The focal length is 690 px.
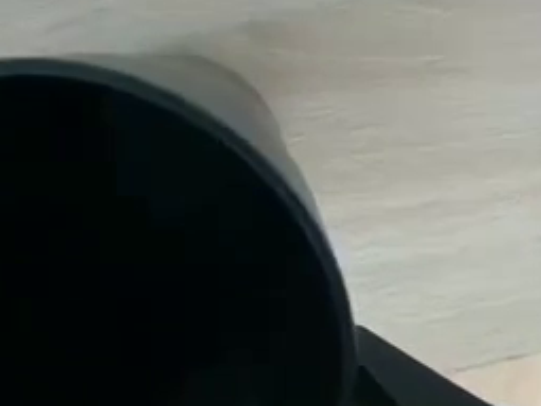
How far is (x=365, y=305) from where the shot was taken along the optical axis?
222mm

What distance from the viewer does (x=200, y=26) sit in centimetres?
20.1

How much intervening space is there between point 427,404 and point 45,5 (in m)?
0.166

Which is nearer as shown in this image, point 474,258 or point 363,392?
point 363,392

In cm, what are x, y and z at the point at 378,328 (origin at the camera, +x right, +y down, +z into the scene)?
(3.5, 4.1, 22.4)

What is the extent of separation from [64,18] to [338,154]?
0.089 m

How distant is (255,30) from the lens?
0.659 feet

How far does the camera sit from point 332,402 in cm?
9.8

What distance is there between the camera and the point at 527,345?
0.226 m

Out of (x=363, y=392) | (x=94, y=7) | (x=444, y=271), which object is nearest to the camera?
(x=363, y=392)

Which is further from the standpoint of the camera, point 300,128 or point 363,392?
point 300,128

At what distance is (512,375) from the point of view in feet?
0.913

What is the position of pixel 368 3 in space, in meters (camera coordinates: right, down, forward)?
(0.028, -0.056, 0.199)

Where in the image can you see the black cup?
[51, 281]

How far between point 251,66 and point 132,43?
0.035 metres

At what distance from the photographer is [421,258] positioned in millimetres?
218

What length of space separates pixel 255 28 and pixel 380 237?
7.4cm

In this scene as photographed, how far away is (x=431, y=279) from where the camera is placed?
0.220 metres
